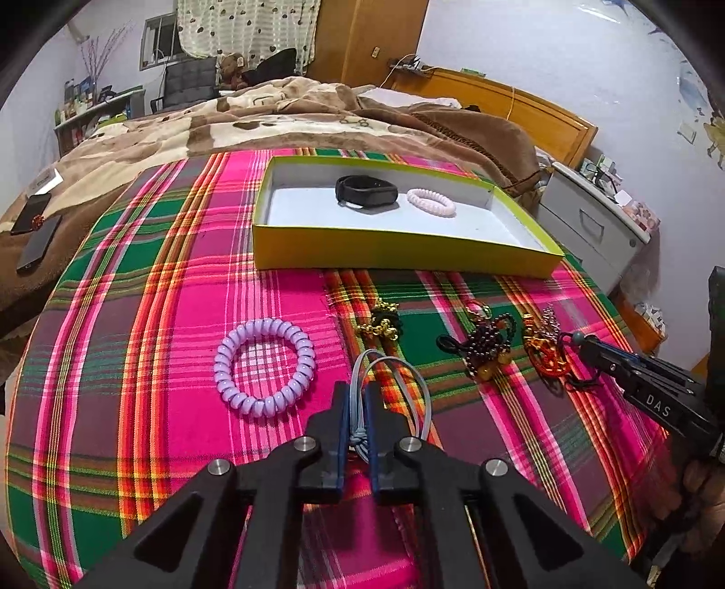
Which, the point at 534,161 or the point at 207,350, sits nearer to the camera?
the point at 207,350

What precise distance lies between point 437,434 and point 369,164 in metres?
0.270

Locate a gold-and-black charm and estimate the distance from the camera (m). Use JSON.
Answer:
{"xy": [384, 321], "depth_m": 0.152}

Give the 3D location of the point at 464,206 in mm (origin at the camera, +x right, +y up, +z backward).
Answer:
(130, 135, -307)

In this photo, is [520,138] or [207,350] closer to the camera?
[207,350]

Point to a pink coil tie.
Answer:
(431, 203)

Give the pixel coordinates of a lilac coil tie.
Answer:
(265,365)

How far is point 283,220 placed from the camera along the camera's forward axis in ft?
0.721

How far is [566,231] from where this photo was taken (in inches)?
27.55

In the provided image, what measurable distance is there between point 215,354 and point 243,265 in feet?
0.236

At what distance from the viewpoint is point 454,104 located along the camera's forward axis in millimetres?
1159

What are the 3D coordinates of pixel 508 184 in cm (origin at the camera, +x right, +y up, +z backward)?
(44.6, 39.6, -67.7)

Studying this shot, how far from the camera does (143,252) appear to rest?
0.557ft

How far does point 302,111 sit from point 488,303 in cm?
103.5

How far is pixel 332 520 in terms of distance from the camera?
92mm

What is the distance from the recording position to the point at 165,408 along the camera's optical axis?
0.106m

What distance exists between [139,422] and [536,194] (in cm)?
106.3

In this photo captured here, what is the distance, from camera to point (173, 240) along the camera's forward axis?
0.604 ft

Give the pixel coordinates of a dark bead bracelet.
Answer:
(489, 342)

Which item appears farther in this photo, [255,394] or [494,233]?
[494,233]

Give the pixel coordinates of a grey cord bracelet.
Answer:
(419,389)

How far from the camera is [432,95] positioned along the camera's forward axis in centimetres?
133.0

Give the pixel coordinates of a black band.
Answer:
[366, 191]
